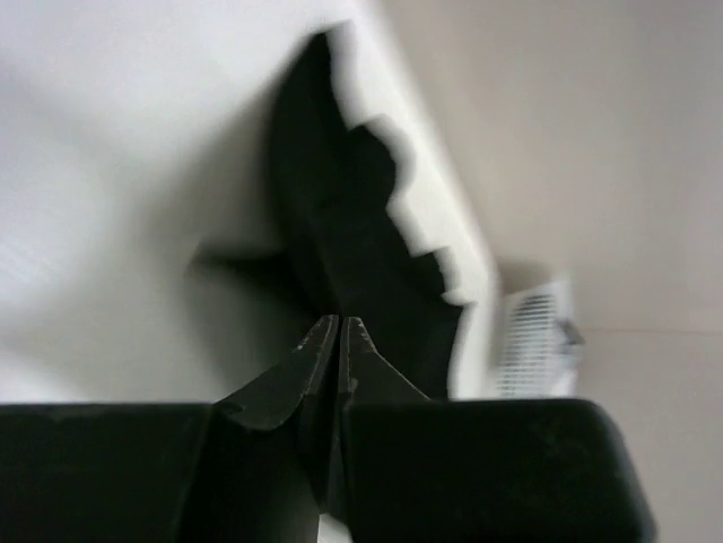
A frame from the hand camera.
- Quick one: the surface at (x=590, y=167) or the surface at (x=153, y=189), which is farther out from the camera?
Options: the surface at (x=590, y=167) | the surface at (x=153, y=189)
- the surface at (x=590, y=167)
- I'd like the distance from the camera to the dark fabric located at (x=340, y=215).
Options: 0.215m | 0.127m | 0.364m | 0.075m
- 0.364m
- Which is nearer in depth, the surface at (x=693, y=114) or the surface at (x=210, y=371)?
Options: the surface at (x=210, y=371) | the surface at (x=693, y=114)
- the surface at (x=210, y=371)
- 1m — is the surface at (x=447, y=218) closer than that to the camera?
Options: No | Yes
- Yes
- Estimate depth: the surface at (x=689, y=410).
Options: 1.185m | 0.769m
- 0.769m
- Roughly how far is the surface at (x=590, y=167) from the dark fabric located at (x=340, y=215) in the actual scene?
Options: 0.182m | 0.087m | 0.379m
- 0.379m
- What's the camera's distance to the surface at (x=467, y=347)?
Options: 0.660m | 1.434m
- 0.660m
